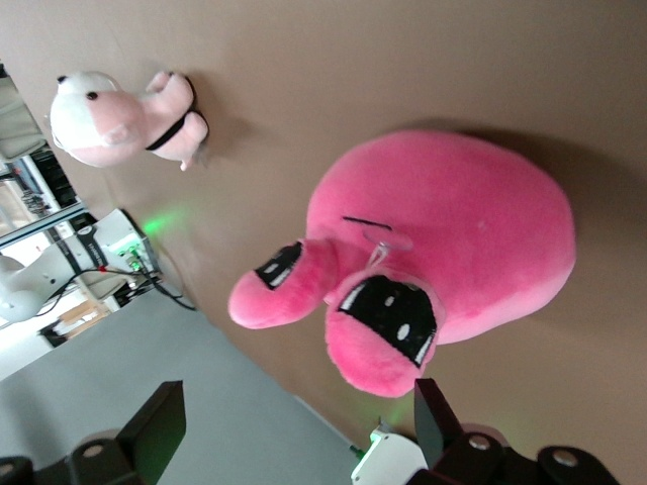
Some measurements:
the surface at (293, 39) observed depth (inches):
14.3
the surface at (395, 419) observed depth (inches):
24.2
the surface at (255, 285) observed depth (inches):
8.3
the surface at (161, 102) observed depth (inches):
20.3
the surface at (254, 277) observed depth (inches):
8.5
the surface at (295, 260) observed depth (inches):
8.5
